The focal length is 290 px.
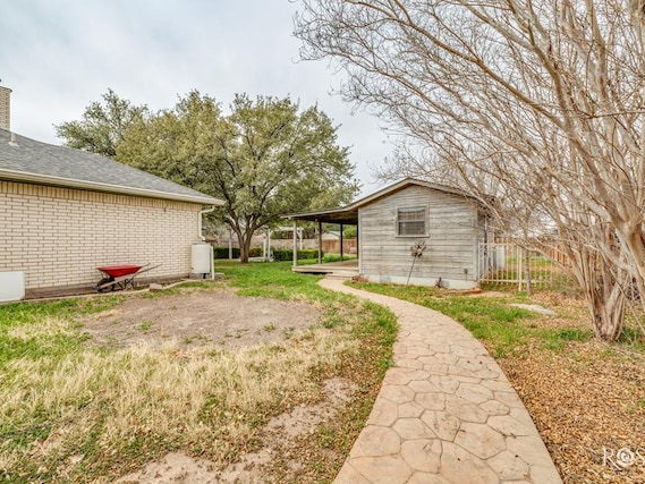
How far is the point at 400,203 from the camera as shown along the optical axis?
983 cm

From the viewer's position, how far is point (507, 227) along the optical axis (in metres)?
5.41

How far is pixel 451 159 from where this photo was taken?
13.4 ft

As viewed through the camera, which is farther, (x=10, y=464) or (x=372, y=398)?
(x=372, y=398)

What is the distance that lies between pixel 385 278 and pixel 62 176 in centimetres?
950

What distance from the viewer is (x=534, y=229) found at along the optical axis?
14.0 feet

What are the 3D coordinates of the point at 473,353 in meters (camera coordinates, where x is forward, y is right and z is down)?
(3.81, 1.92, 1.42)

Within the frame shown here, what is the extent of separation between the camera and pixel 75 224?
7.50 metres

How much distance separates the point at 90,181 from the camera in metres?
7.34

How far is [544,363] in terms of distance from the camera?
140 inches

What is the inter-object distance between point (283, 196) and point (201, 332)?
12.3m

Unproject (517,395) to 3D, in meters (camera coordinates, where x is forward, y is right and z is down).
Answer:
(2.81, 1.82, 1.43)

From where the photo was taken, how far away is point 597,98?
1945 mm

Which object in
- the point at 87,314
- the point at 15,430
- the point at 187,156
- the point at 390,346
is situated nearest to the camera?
the point at 15,430

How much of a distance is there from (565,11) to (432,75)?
36.2 inches

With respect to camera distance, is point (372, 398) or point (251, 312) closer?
point (372, 398)

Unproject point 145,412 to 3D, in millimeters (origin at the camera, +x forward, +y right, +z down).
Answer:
(2315, -1414, 1358)

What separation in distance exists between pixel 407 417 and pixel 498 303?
5502mm

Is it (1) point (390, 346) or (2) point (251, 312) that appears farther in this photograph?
(2) point (251, 312)

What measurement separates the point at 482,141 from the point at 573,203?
3.70ft

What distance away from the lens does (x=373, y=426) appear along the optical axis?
88.1 inches

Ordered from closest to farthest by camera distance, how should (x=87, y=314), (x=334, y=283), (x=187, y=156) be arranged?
(x=87, y=314) → (x=334, y=283) → (x=187, y=156)

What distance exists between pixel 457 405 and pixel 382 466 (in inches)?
43.6
